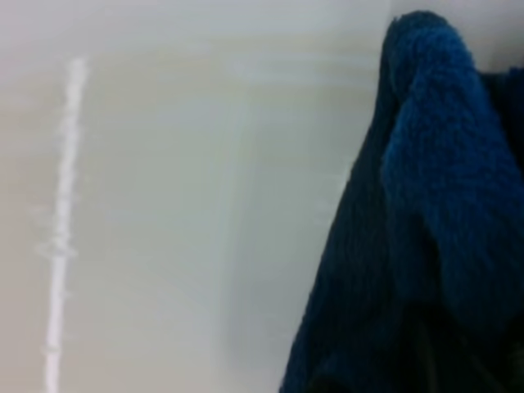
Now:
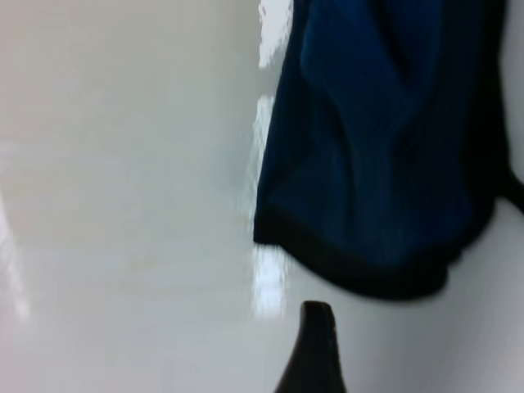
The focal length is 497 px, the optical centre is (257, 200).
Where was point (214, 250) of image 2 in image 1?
out of view
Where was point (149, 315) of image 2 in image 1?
out of view
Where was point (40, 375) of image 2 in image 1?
out of view
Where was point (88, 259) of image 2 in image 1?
out of view
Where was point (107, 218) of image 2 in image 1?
out of view
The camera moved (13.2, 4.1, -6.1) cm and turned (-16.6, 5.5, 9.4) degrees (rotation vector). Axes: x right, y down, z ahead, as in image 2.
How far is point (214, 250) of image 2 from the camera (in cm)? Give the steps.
In image 1: out of view, so can't triangulate
Estimated depth: about 22.7 cm
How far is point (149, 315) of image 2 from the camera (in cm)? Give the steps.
In image 1: out of view, so can't triangulate
Estimated depth: about 24.7 cm
